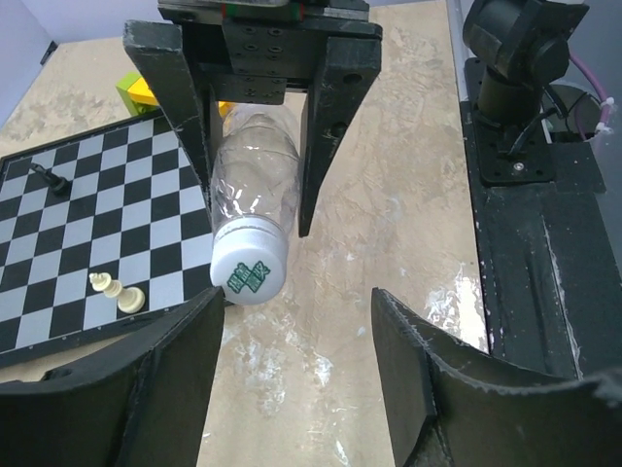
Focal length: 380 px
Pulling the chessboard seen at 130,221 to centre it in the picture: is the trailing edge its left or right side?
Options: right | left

left

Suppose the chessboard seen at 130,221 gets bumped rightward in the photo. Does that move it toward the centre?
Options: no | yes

yes

